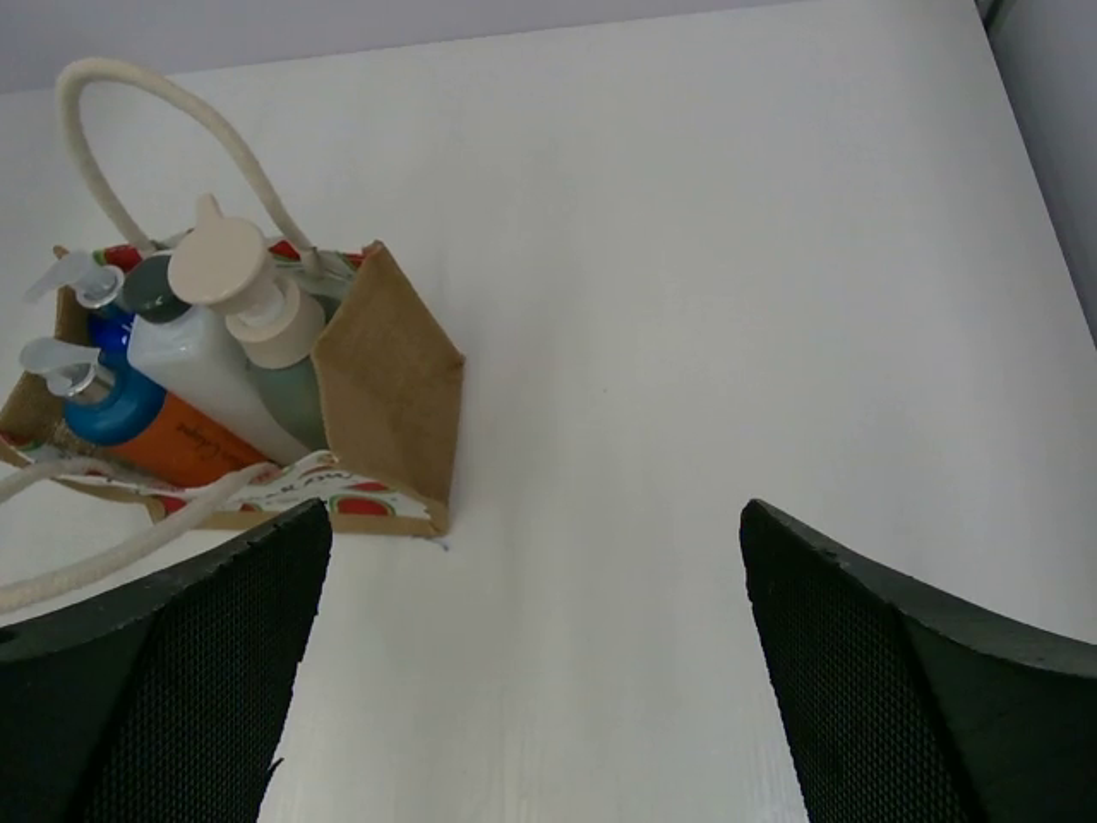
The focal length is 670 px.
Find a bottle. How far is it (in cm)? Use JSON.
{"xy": [115, 407], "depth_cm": 35.7}
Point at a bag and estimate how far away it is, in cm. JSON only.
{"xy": [389, 369], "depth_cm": 41.2}
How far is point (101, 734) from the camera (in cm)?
7.3
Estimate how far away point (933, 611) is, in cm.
8.7
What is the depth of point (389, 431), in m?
0.407
